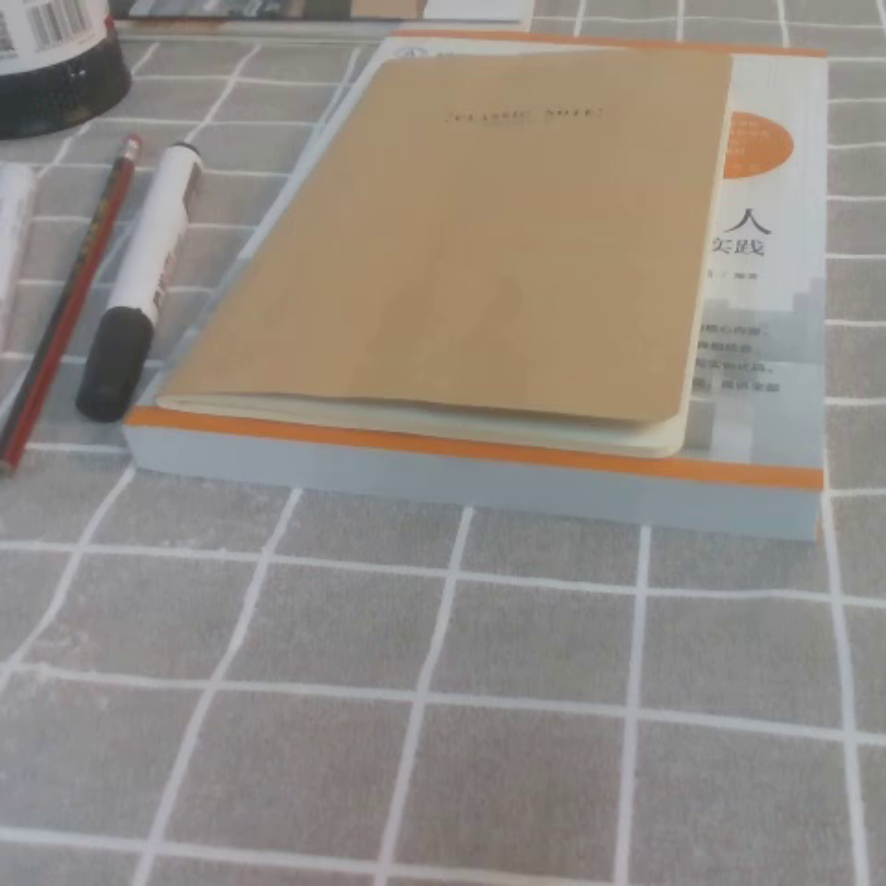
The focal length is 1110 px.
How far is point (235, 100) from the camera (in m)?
0.471
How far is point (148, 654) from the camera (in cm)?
26.4
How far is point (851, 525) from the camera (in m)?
0.292
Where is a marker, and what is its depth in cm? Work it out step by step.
Location: (120, 346)
Opposite edges: (118, 274), (165, 290)
Size in pixels = √((165 − 118)² + (290 − 274)²) = 50 px
Physical size ≈ 1.5 cm
Distance = focal length × physical size ÷ size in pixels = 1110 × 1.5 ÷ 50 = 33.3 cm
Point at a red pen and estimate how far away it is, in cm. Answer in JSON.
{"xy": [34, 388], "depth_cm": 32.9}
